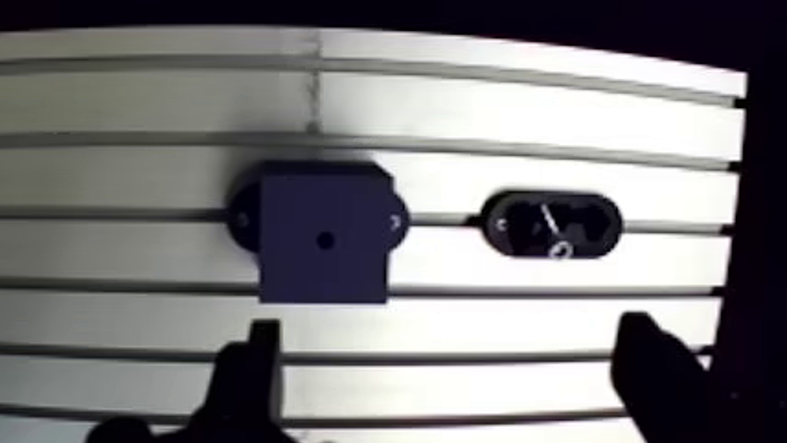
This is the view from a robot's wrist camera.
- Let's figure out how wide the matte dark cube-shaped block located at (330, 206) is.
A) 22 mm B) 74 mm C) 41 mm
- B
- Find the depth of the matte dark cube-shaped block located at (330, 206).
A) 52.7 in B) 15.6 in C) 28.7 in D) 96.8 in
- B
